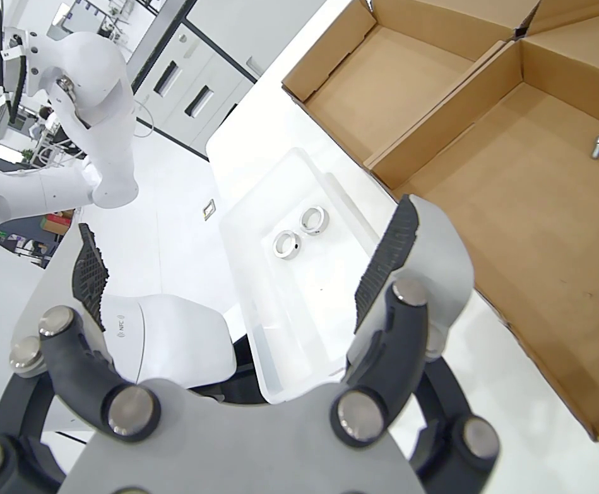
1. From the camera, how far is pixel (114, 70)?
about 32.6 centimetres
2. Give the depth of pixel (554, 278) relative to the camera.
about 31.7 centimetres
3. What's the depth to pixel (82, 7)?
about 370.1 centimetres
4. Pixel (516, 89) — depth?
about 38.0 centimetres
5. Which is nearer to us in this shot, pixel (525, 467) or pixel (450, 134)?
pixel (525, 467)
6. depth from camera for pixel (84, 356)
about 6.5 centimetres
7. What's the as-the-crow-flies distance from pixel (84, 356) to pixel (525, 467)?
about 37.6 centimetres
